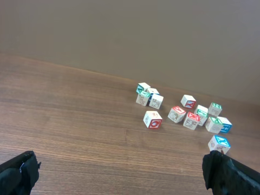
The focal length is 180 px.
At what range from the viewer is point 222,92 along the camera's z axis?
70.9 cm

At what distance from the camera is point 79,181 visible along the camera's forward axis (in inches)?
10.27

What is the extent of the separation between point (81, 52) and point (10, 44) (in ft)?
0.734

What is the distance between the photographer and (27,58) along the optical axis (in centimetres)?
57.3

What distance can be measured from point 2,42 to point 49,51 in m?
0.144

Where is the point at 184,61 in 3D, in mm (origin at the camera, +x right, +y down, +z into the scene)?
(192, -127, 629)

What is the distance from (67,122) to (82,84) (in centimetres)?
18.4

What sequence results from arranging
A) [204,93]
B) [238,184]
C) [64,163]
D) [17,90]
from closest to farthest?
1. [238,184]
2. [64,163]
3. [17,90]
4. [204,93]

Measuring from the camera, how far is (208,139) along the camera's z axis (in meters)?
0.441

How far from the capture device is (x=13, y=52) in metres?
0.564

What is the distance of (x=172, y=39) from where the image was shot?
1.922 ft

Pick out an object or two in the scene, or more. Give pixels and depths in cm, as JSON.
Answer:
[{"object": "blue-marked cube", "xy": [218, 143], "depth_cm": 38.9}, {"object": "red-marked cube", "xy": [153, 118], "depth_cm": 40.9}]

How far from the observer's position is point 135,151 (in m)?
0.344

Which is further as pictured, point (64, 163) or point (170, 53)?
point (170, 53)

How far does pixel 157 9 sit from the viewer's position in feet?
1.754

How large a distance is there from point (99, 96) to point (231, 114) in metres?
0.447

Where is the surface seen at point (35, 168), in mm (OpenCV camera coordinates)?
(-51, 38, 92)

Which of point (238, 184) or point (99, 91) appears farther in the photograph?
point (99, 91)
